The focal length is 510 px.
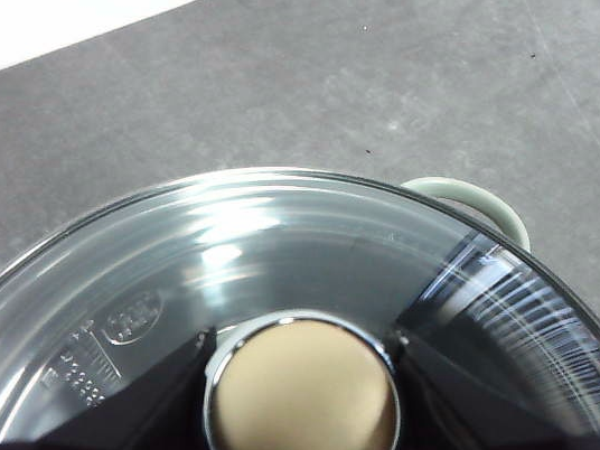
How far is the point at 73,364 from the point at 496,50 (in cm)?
49.2

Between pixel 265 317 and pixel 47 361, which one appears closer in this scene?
pixel 265 317

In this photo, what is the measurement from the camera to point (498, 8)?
56.4 centimetres

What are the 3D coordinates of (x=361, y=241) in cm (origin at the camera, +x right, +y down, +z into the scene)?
(2.3, 0.6, 18.7)

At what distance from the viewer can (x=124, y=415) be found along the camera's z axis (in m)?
0.085

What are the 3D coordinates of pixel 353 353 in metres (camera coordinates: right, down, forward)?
(0.011, 0.026, 0.102)

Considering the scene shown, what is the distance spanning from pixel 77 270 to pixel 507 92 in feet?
1.403

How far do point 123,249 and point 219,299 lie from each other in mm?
38

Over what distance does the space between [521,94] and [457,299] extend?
0.359m

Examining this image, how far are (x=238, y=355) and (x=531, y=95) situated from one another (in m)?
0.458

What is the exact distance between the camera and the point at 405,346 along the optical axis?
11.5cm

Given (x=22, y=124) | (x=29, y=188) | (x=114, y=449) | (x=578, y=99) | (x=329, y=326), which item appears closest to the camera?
(x=114, y=449)

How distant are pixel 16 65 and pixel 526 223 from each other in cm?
47.7

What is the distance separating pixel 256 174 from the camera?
19.0cm

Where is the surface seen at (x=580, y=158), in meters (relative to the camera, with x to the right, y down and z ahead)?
(0.232, -0.055, 0.425)

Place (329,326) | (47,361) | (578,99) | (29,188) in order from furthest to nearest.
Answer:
(578,99), (29,188), (47,361), (329,326)

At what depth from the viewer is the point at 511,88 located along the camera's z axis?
0.479m

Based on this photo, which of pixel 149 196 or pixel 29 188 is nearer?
pixel 149 196

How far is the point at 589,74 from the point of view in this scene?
0.494 metres

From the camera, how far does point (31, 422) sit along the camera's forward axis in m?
0.162

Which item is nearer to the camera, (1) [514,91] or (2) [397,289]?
(2) [397,289]

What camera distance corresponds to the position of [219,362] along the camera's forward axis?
0.333 ft

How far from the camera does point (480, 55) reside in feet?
1.675
